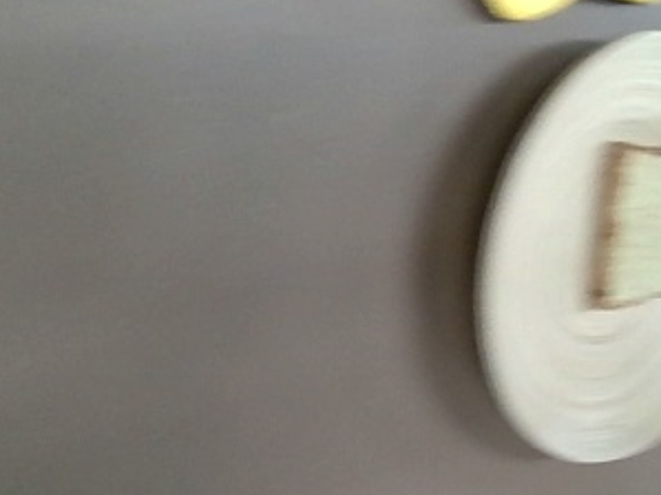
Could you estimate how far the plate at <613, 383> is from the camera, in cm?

62.4 cm

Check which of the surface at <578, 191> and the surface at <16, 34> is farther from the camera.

the surface at <578, 191>

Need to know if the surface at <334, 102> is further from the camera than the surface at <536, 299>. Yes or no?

no

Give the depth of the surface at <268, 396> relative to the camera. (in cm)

48.9 cm

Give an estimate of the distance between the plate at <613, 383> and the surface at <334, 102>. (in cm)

30.8 cm

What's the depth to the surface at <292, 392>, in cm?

49.8 cm

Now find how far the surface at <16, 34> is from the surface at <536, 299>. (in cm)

35.1 cm

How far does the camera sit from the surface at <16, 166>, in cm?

40.1 cm

